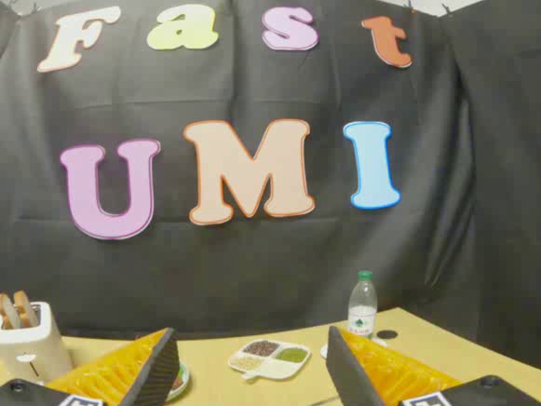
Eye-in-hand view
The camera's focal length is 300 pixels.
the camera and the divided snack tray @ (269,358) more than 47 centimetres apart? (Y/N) Y.
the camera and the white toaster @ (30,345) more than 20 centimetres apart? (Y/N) Y.
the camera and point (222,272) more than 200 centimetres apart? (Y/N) N.
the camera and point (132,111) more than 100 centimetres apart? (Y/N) N.
